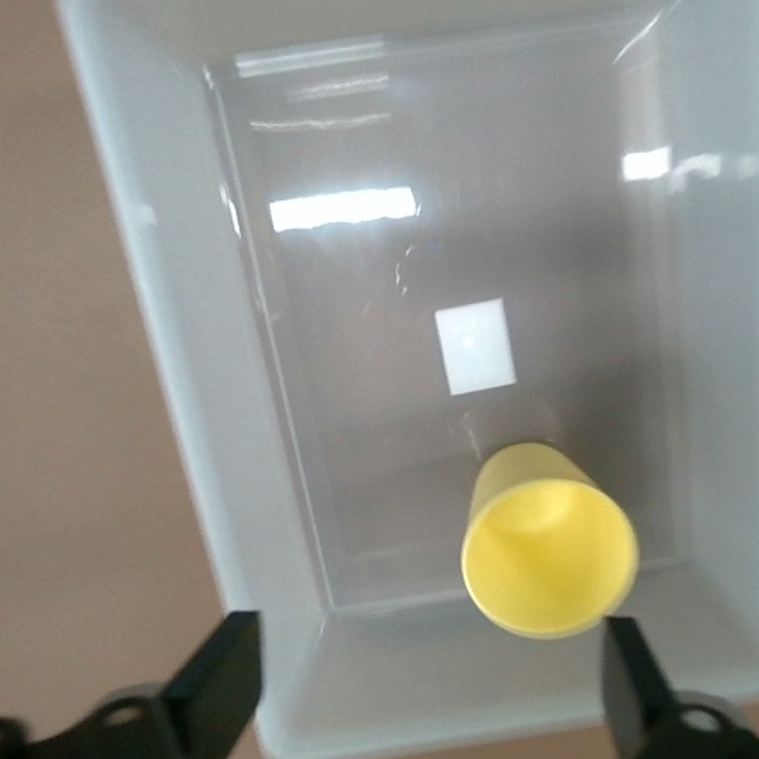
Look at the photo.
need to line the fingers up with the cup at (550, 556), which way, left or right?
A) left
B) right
B
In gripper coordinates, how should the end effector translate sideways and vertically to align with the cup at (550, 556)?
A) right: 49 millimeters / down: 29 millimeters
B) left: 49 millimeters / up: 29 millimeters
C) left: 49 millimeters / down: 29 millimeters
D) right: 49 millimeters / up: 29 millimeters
A
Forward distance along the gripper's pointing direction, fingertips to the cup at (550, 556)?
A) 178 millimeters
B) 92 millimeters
A
